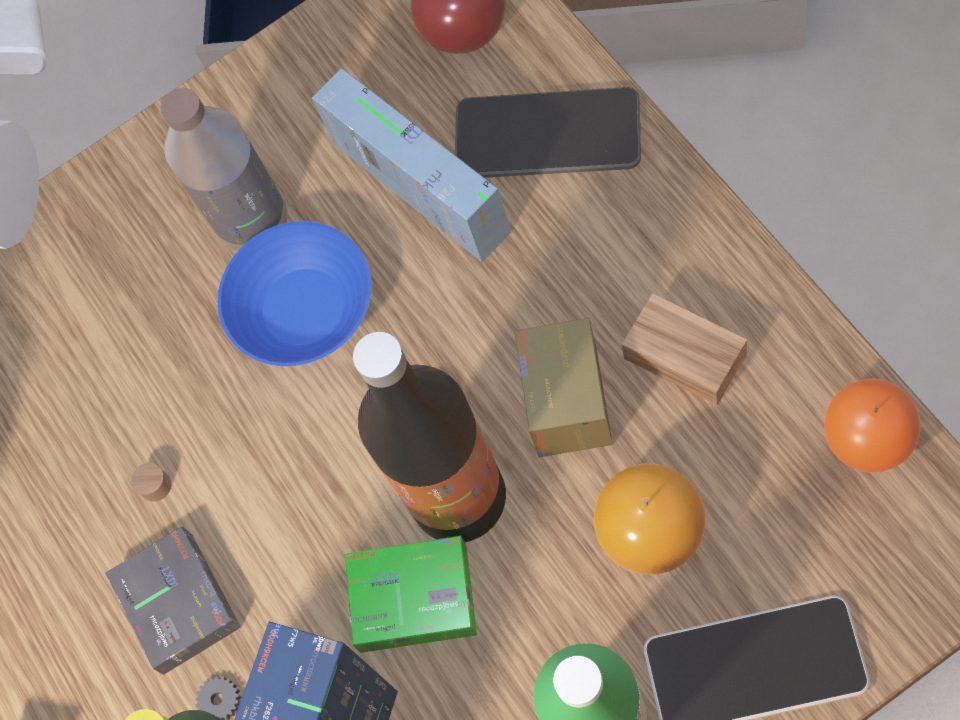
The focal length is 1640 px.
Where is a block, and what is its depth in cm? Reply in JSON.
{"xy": [684, 349], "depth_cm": 125.6}
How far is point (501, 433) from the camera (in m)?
1.29
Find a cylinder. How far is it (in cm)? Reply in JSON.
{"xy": [151, 482], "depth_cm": 129.5}
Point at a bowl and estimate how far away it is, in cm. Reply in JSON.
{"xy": [294, 293], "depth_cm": 135.5}
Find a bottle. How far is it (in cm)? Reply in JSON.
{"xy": [587, 686], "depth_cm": 102.2}
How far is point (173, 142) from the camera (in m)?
1.24
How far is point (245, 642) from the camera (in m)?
1.26
